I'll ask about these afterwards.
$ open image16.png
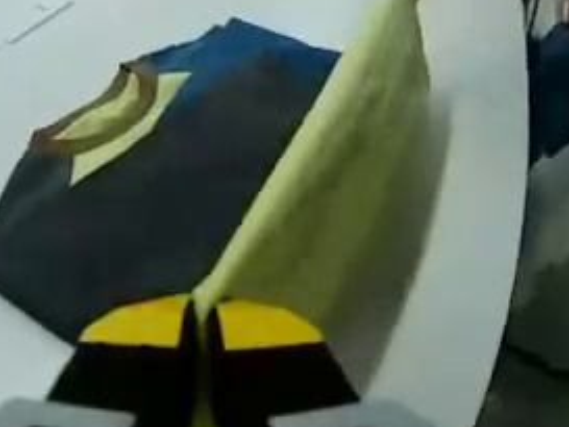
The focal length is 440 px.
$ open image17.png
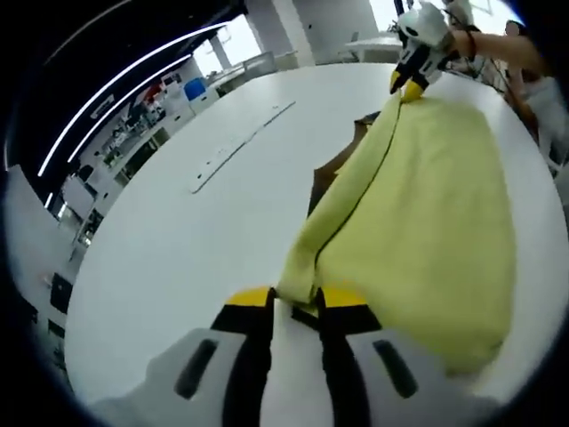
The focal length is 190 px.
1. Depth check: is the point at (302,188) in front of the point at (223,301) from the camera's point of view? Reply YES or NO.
NO
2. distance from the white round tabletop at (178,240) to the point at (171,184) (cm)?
18.4 cm
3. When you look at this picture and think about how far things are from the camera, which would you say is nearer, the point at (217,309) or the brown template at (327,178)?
The point at (217,309)
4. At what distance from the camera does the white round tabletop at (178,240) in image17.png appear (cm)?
21.5 cm
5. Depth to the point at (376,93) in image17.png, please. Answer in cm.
30.8 cm
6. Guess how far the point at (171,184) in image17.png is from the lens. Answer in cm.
33.4 cm
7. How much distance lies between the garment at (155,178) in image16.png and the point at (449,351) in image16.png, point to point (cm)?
23.8 cm
